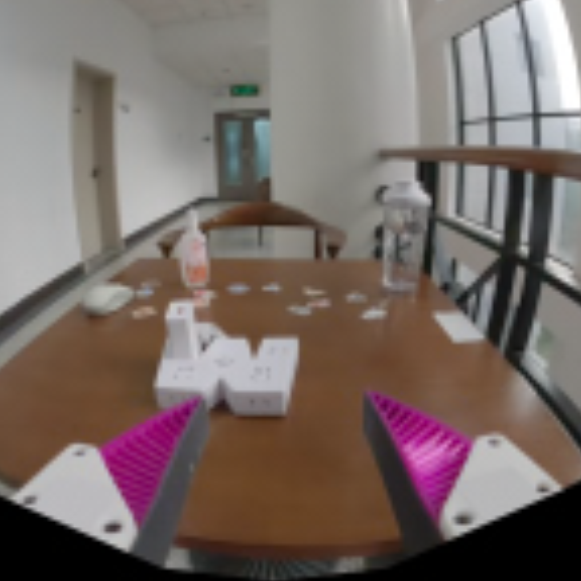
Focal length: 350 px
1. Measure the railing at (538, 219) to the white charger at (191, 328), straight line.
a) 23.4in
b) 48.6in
a) 23.4in
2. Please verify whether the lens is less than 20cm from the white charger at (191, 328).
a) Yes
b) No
b) No
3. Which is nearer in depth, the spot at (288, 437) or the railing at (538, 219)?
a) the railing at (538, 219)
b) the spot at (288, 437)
b) the spot at (288, 437)
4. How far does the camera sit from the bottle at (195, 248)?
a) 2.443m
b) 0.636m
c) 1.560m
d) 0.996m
b) 0.636m
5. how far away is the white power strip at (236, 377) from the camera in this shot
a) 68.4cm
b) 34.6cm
b) 34.6cm
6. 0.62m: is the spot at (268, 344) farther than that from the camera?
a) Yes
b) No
b) No
